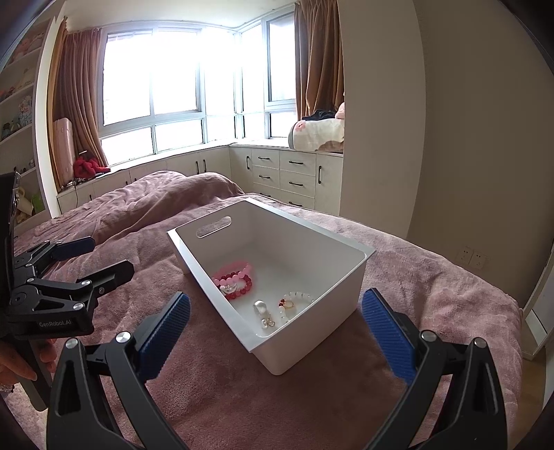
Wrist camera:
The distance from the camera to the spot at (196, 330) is 273mm.
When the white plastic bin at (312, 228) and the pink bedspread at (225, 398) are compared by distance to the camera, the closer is the pink bedspread.
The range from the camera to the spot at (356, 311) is 275mm.
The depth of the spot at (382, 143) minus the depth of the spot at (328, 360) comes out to 570mm.
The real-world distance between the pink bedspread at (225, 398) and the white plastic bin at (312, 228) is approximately 253mm.
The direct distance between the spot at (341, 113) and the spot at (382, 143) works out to 592mm.
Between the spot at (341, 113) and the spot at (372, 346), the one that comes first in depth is the spot at (372, 346).
